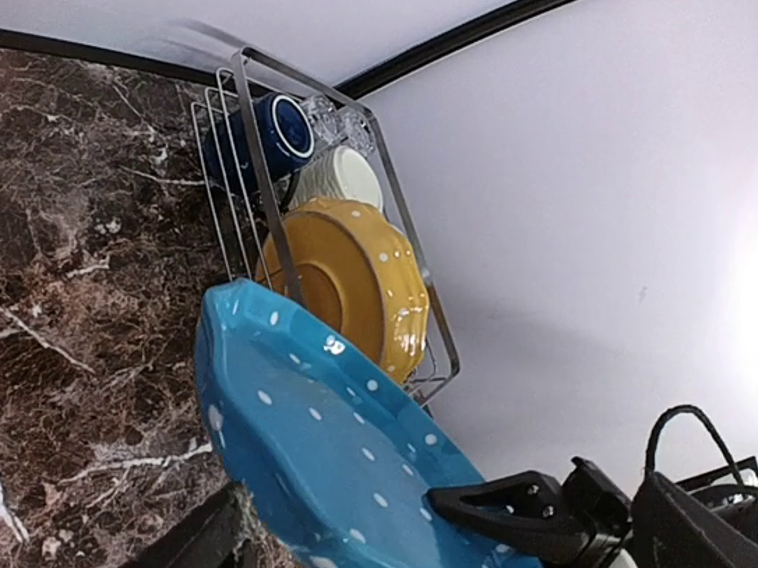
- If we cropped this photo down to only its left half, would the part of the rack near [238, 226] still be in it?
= yes
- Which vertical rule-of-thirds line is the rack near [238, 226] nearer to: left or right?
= left
